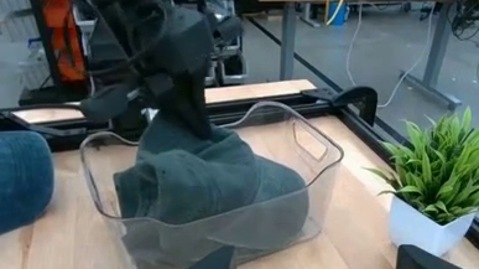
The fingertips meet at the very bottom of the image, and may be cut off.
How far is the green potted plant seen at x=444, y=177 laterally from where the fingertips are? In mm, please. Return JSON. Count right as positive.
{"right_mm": 153}
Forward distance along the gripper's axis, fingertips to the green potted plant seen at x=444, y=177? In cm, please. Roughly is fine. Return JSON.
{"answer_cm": 27}
